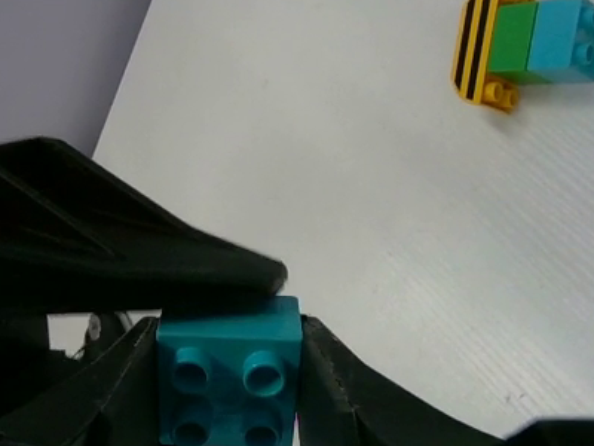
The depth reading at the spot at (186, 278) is 12.3 cm.
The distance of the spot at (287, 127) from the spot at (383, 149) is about 9.2 cm.
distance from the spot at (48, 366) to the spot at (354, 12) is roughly 32.2 cm
